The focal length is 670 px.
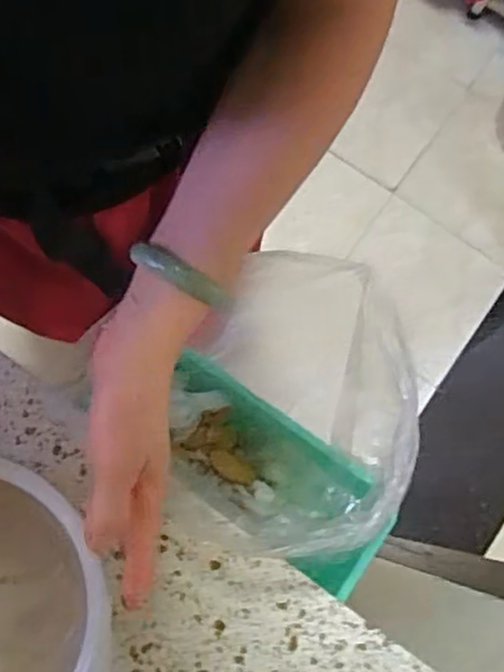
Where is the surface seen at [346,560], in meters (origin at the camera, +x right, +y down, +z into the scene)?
(0.082, 0.199, 0.598)

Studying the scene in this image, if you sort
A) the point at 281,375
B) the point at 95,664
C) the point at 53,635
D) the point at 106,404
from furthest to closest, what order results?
the point at 281,375, the point at 53,635, the point at 95,664, the point at 106,404

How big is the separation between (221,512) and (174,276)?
250mm

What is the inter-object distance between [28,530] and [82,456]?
7.1 cm

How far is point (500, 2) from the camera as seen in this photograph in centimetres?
154.4

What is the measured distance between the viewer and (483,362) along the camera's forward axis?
1.464 meters

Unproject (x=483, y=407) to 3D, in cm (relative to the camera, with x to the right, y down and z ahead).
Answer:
(46.4, 14.8, 142.5)

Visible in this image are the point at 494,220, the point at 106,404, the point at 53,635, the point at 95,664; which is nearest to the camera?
the point at 106,404

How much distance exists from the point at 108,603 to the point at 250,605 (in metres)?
0.138

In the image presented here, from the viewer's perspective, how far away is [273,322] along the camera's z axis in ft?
2.008

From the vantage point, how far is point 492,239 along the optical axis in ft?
4.846

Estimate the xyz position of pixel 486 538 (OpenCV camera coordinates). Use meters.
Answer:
(0.437, 0.383, 1.310)

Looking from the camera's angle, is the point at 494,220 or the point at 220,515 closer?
the point at 220,515

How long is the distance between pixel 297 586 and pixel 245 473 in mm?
147

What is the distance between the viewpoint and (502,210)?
1.490m

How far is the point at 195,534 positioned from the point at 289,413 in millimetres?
144

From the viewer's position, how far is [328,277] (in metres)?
0.552

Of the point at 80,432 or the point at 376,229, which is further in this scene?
the point at 376,229

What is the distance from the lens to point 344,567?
598 mm

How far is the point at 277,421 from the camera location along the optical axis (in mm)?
624

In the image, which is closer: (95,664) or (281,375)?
(95,664)

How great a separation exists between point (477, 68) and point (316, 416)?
128.1 cm

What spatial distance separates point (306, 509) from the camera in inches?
25.12
